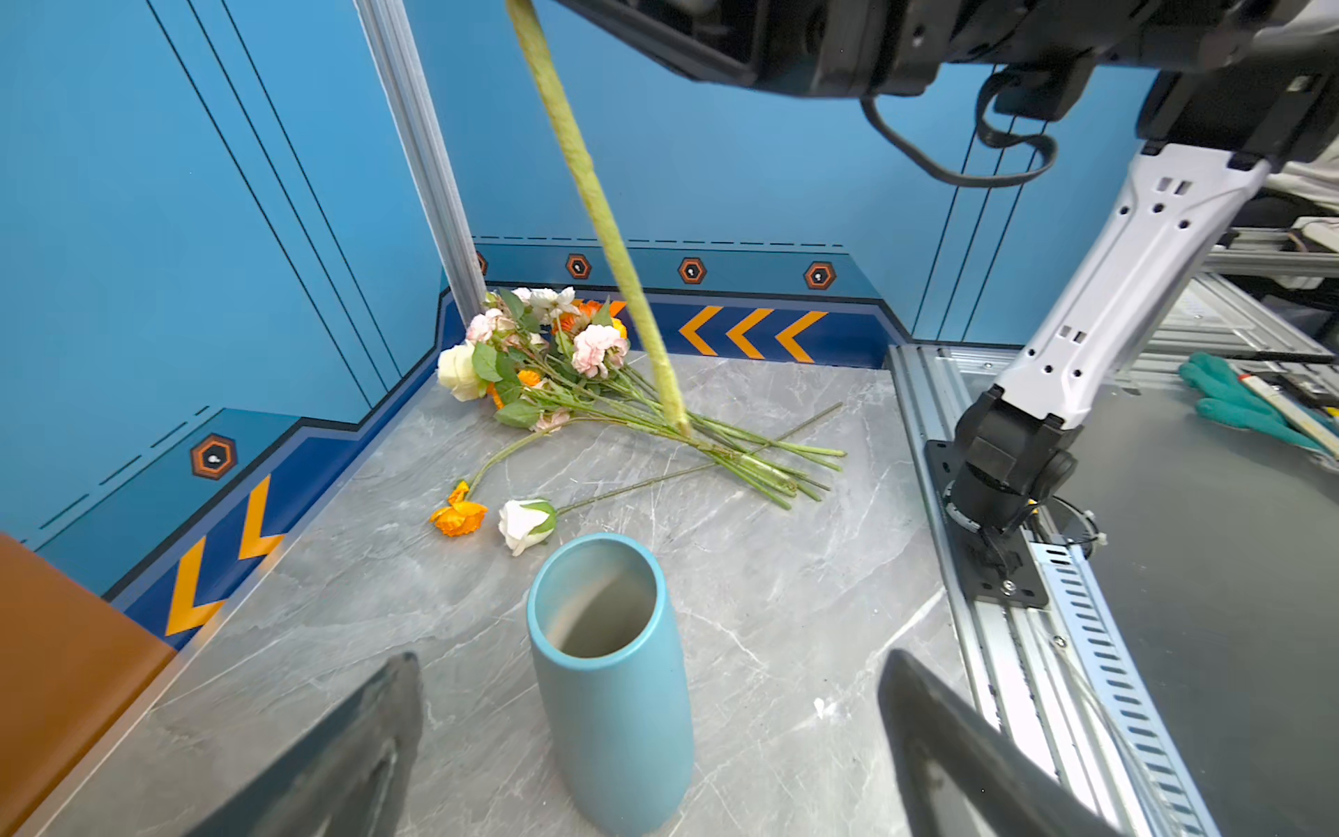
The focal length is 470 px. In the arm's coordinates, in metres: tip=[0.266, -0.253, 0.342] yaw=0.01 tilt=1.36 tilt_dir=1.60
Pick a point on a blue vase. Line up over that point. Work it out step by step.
Blue vase: pixel (607, 722)
Where the gripper would land: below the image
Gap right in the image ~ -0.036 m
Gap up in the image ~ 0.049 m
Image right, in the arm's axes = (cos(yaw), sin(yaw)) = (cos(0.01), sin(0.01)) = (1.000, 0.010)
Image up, in the arm's axes = (-sin(yaw), cos(yaw)) = (-0.010, 1.000)
Move = gap right * image right + gap up * image up = -0.036 * (1.000, 0.010) + 0.049 * (-0.010, 1.000) = (-0.036, 0.049) m
Target = tip + move = (0.266, -0.253) + (-0.036, 0.049) = (0.230, -0.204) m
Distance to move = sqrt((-0.036)**2 + 0.049**2) = 0.061 m
Lined up before moving (within 0.02 m)? 0.061 >= 0.02, so no
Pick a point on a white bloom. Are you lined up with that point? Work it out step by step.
White bloom: pixel (527, 524)
Where the gripper would land: below the image
Gap right in the image ~ -0.154 m
Gap up in the image ~ 0.276 m
Image right, in the arm's axes = (cos(yaw), sin(yaw)) = (cos(0.01), sin(0.01)) = (1.000, 0.010)
Image up, in the arm's axes = (-sin(yaw), cos(yaw)) = (-0.010, 1.000)
Move = gap right * image right + gap up * image up = -0.154 * (1.000, 0.010) + 0.276 * (-0.010, 1.000) = (-0.157, 0.274) m
Target = tip + move = (0.266, -0.253) + (-0.157, 0.274) = (0.109, 0.021) m
Distance to move = sqrt((-0.157)**2 + 0.274**2) = 0.316 m
Lined up (within 0.02 m)? 0.316 >= 0.02, so no
